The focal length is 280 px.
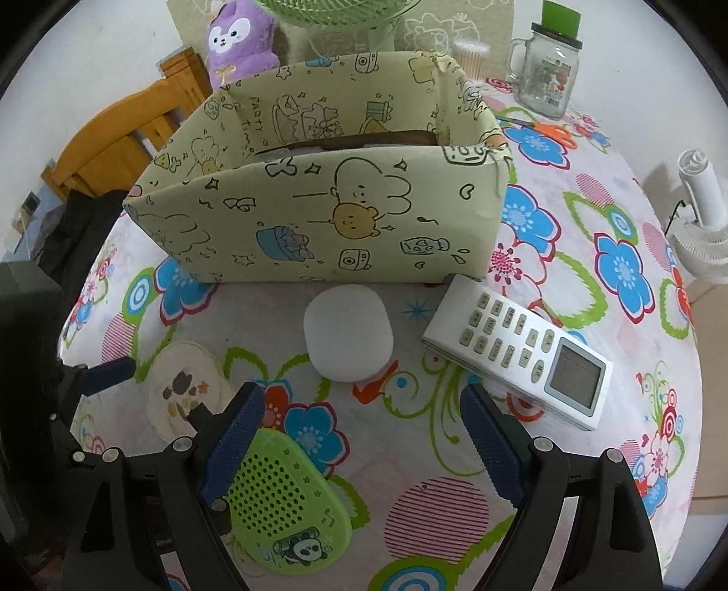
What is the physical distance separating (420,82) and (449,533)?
30.8 cm

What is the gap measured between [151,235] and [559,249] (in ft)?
0.939

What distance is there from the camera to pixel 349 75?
0.531 feet

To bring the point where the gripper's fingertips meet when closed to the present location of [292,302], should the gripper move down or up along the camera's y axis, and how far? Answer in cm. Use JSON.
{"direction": "up", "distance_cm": 4.2}

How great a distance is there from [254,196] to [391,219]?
2.39 inches

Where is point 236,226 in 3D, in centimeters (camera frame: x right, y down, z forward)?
(-6.2, -4.2, 12.5)

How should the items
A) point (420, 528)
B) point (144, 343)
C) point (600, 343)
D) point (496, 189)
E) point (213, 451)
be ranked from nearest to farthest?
point (213, 451)
point (496, 189)
point (420, 528)
point (600, 343)
point (144, 343)

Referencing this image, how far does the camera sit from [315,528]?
11.6 cm

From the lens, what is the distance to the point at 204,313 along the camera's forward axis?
0.607ft

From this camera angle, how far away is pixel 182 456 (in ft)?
0.198

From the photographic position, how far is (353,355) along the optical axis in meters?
0.146

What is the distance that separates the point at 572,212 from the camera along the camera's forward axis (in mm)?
187

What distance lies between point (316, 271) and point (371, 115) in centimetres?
14.9

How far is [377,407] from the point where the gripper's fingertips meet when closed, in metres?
0.026

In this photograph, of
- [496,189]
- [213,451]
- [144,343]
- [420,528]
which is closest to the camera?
[213,451]

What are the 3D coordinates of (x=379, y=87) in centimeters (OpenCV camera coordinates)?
(1.4, -17.9, 17.0)

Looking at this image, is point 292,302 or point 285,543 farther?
point 292,302

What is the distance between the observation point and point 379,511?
0.408 feet

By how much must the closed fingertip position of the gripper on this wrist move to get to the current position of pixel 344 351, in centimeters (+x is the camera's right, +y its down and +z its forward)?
(-1.0, -1.5, 1.8)

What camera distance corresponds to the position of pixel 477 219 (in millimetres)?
110

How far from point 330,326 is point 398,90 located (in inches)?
7.56

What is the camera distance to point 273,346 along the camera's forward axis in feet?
0.555

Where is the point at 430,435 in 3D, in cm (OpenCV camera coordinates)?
(3.7, 6.7, 13.9)

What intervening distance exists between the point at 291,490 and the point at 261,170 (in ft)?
0.508

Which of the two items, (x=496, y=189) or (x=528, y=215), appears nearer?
(x=496, y=189)

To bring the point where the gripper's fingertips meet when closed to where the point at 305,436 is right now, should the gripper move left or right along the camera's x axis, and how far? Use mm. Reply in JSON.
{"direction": "left", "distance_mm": 33}
